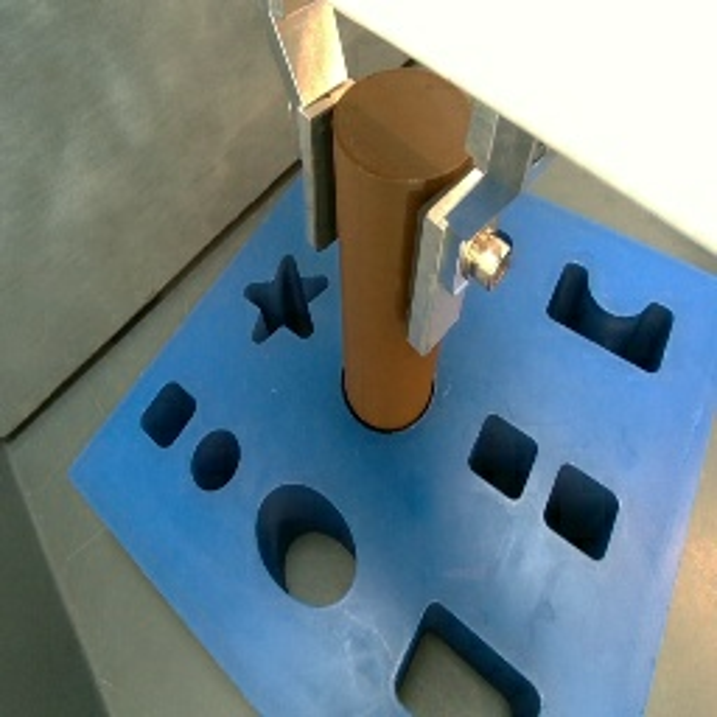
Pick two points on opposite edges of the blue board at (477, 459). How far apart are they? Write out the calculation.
Real size ≈ 26.3 cm
Edge pixels: (95, 437), (699, 473)
Size in pixels = sqrt((699 - 95)^2 + (473 - 437)^2) = 605 px
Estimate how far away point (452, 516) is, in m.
0.175
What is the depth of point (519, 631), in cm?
15.5
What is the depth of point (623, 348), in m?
0.221
